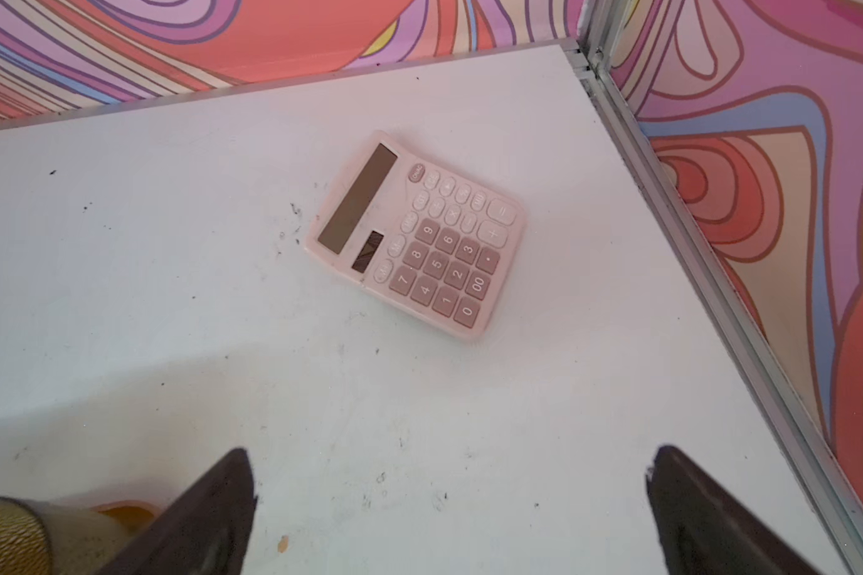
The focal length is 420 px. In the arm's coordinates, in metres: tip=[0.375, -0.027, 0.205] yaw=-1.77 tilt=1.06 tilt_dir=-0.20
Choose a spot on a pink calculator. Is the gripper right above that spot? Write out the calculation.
Pink calculator: at (415, 236)
Spot straight below the gripper: (443, 509)
Offset right in the image ≈ -0.020 m
Offset up in the image ≈ 0.165 m
Image right, in the arm's axes = (cos(yaw), sin(yaw)) = (cos(-1.77), sin(-1.77)) = (-0.198, -0.980)
Image up, in the arm's axes = (-sin(yaw), cos(yaw)) = (0.980, -0.198)
Move = offset right · image right + offset up · image up = -0.020 · (-0.198, -0.980) + 0.165 · (0.980, -0.198) = (0.166, -0.013) m
Goal = tip + move = (0.375, -0.027) + (0.166, -0.013) = (0.541, -0.040) m
Length of the move = √(0.166² + (-0.013)²) = 0.167 m
Lined up (within 0.02 m)? 0.167 ≥ 0.02, so no
